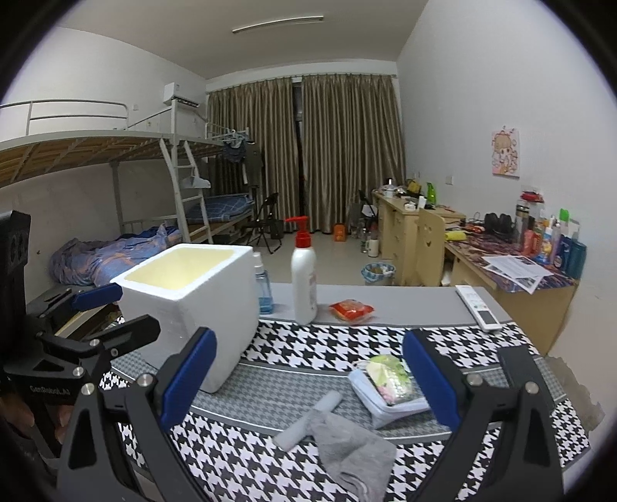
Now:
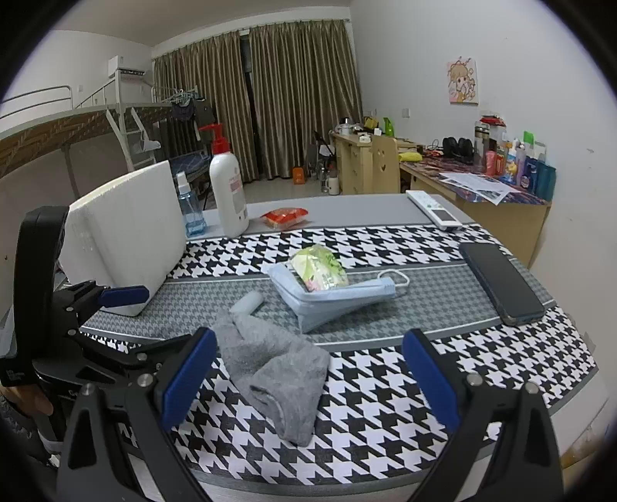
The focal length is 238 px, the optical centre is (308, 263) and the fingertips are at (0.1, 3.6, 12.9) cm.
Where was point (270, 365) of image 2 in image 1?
[354, 455]
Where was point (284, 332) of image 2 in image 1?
[363, 430]
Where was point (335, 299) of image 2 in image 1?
[409, 410]
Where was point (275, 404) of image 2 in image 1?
[360, 484]
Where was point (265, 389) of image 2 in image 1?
[352, 474]
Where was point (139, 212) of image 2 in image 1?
[226, 301]
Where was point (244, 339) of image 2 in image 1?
[336, 437]
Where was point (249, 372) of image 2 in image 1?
[337, 461]
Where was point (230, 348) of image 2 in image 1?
[326, 445]
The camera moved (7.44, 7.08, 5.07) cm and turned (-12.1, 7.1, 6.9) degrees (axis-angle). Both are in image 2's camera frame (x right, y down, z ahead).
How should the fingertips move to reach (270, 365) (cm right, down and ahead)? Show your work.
In image 1: (354, 455)
Lens distortion: too large to triangulate
Depth: about 17.6 cm
Right of the camera: about -3.0 cm
Down from the camera: about 8.1 cm
From the fingertips = (right, down, depth) - fingertips = (-3.0, 8.1, 17.6) - (0.1, 3.6, 12.9) = (-3.1, 4.5, 4.7) cm
Between the fingers? no
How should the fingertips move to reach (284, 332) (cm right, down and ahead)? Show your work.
In image 1: (363, 430)
Lens distortion: too large to triangulate
Depth: about 20.7 cm
Right of the camera: about -2.2 cm
Down from the camera: about 6.2 cm
From the fingertips = (right, down, depth) - fingertips = (-2.2, 6.2, 20.7) - (0.1, 3.6, 12.9) = (-2.3, 2.6, 7.8) cm
Between the fingers? no
